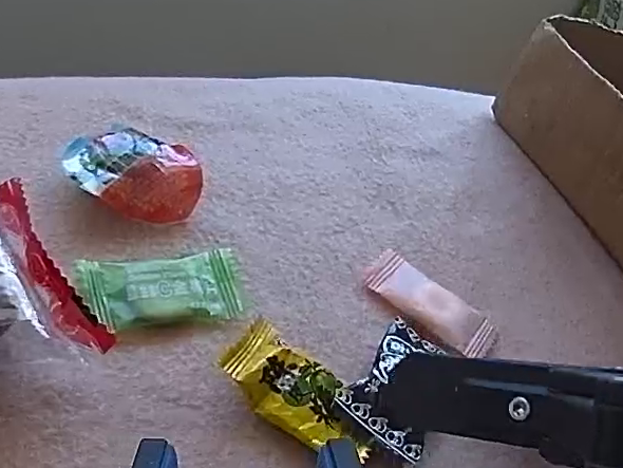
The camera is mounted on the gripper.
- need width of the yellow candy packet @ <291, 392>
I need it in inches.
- 0.8in
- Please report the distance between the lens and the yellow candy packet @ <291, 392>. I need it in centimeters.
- 16.7cm
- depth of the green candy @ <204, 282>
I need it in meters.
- 0.191m
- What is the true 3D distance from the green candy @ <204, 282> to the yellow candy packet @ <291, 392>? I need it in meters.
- 0.045m
